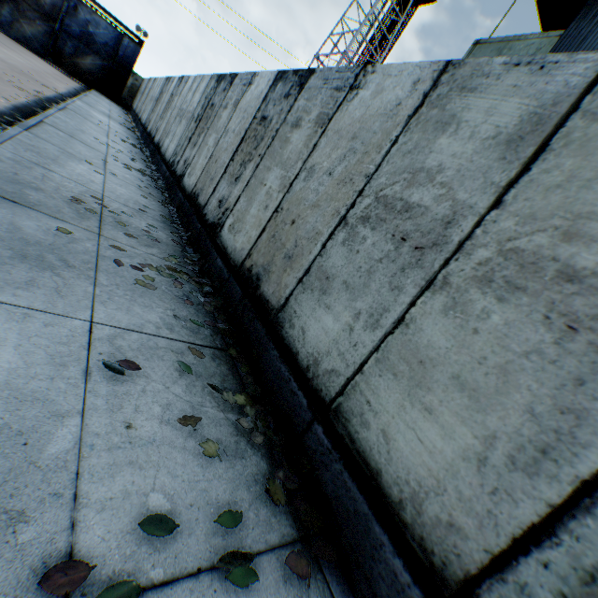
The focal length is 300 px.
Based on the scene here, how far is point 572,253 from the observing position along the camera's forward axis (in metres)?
1.59

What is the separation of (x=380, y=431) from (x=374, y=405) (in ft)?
0.57

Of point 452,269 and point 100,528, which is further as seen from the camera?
point 452,269

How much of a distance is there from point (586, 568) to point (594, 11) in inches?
329

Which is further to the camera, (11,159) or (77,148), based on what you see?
(77,148)

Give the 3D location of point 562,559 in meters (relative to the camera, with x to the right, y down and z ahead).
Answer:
(1.15, 1.13, 1.30)

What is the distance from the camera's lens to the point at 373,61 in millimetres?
28922

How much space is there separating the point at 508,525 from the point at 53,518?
2105 millimetres

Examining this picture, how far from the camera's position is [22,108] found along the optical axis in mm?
7629

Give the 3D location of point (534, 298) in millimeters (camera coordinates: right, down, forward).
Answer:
(1303, -3, 1651)

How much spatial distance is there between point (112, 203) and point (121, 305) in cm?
315

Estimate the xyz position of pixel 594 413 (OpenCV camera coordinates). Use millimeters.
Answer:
(1348, 522, 1363)

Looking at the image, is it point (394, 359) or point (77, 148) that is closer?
point (394, 359)

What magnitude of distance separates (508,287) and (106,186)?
659 cm

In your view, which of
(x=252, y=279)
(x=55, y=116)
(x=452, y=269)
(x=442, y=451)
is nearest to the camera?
(x=442, y=451)

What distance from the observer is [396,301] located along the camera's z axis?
2252mm

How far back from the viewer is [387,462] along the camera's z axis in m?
1.95

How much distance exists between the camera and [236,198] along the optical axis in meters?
4.89

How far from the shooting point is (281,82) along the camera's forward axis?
16.5 ft

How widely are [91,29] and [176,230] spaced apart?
110 ft

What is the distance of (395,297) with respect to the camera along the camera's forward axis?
227 centimetres

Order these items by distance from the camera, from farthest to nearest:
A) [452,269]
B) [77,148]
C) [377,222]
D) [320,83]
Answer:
[77,148]
[320,83]
[377,222]
[452,269]

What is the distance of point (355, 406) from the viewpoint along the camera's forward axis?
2.23 m
